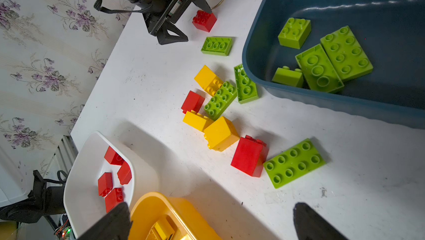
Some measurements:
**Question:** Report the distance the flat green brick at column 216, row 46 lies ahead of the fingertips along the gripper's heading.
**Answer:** Roughly 29.6cm.

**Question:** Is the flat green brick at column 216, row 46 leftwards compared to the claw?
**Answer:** No.

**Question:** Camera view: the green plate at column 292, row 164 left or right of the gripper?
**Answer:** Right.

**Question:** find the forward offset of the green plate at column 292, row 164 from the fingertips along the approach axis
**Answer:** Roughly 9.4cm.

